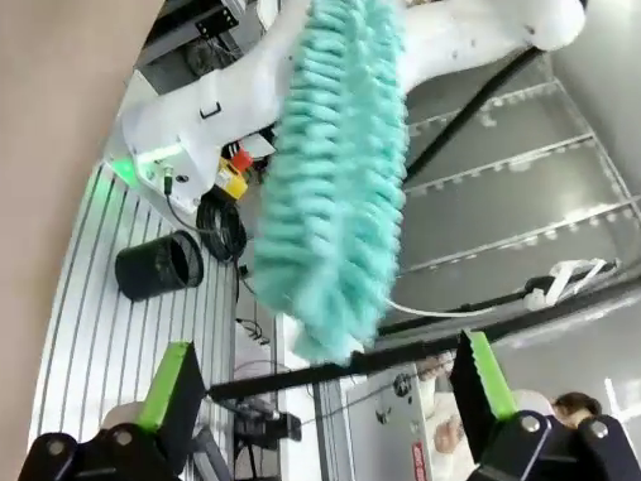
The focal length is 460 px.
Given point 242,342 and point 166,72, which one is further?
point 166,72

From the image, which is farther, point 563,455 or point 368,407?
point 368,407

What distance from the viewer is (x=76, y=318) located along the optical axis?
499mm

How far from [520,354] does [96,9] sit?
2514 mm

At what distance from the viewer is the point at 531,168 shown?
111.58 inches

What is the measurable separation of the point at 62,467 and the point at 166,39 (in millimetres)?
1946

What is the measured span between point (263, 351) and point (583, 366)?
2.04 metres

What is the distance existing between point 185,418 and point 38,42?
40.6 centimetres

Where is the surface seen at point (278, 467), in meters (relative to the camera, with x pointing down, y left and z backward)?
(0.377, 0.065, -0.692)

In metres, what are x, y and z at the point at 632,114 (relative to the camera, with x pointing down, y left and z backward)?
(-0.745, -1.920, -2.267)

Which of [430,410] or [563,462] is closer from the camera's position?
[563,462]

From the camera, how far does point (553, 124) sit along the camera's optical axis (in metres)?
2.91

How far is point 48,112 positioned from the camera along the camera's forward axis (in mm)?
353

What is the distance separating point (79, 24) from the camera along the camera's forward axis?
417 millimetres

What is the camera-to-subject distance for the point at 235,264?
0.94 m

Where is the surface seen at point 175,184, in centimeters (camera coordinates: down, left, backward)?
(-9.3, 24.5, -74.3)

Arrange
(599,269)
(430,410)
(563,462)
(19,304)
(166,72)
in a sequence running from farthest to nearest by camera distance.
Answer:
(166,72)
(599,269)
(430,410)
(19,304)
(563,462)

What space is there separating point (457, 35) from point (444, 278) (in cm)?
230.3

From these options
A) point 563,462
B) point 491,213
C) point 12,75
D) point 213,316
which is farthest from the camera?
point 491,213

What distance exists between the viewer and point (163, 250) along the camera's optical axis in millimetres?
588

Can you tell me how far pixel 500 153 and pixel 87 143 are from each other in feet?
9.94

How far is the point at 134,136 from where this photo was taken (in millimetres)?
665

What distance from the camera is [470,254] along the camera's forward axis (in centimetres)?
275.1
